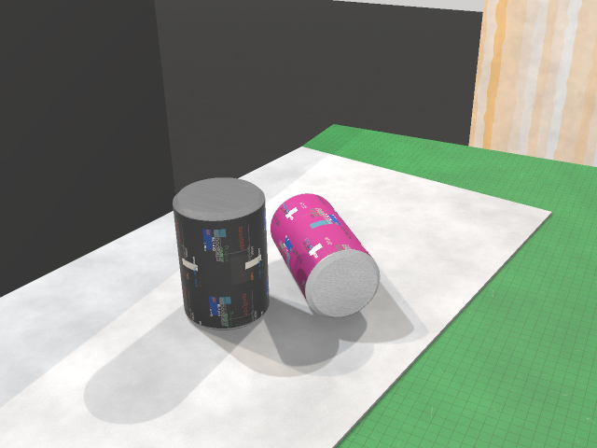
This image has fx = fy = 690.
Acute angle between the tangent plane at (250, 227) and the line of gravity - 0 degrees
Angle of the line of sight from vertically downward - 62 degrees
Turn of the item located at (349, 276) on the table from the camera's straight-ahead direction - 16 degrees
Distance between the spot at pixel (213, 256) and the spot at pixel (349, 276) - 11.4 cm
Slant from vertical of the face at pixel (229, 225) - 0 degrees
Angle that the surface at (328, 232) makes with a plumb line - 87 degrees
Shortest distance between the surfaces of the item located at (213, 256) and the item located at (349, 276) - 2.1 cm
